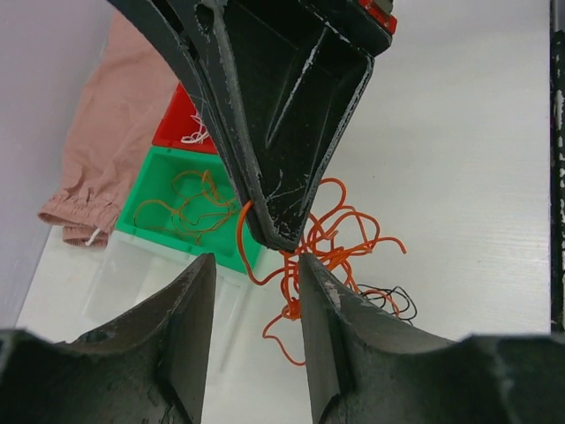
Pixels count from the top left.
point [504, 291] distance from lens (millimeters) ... 373
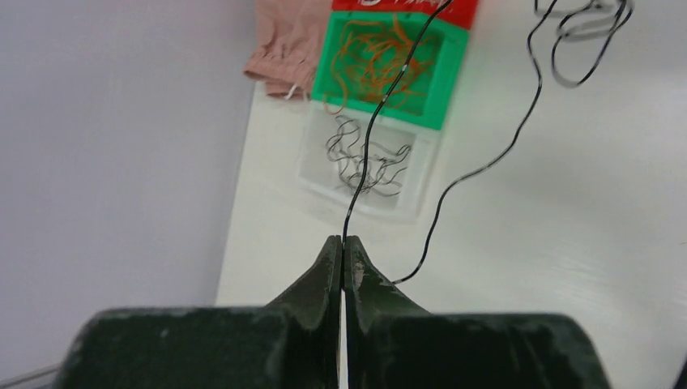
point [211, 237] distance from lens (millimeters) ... 738
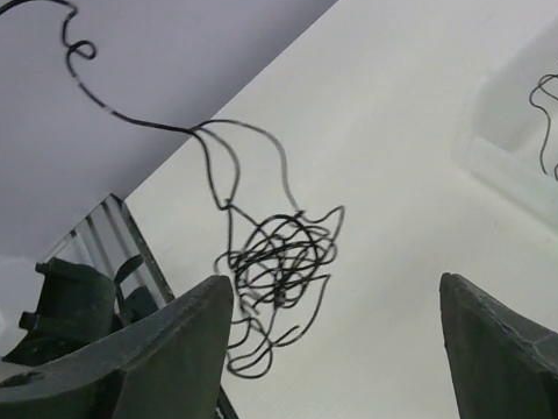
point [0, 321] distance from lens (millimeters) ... 381
